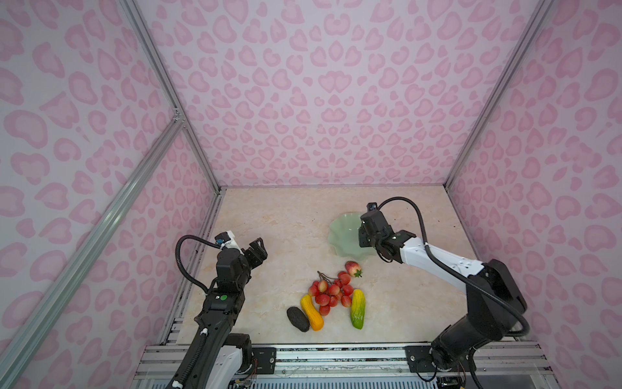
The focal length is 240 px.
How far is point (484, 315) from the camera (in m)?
0.46
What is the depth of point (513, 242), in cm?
87.3
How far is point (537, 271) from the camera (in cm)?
78.7
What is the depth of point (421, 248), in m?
0.58
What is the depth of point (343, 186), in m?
1.25
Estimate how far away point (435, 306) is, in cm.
86.1
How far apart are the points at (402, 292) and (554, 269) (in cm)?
45.3
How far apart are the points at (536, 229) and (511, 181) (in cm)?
19.4
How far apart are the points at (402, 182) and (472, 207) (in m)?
0.34
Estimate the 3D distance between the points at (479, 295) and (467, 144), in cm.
84.5
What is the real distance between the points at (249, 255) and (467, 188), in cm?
102.1
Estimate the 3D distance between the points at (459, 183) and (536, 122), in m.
0.45
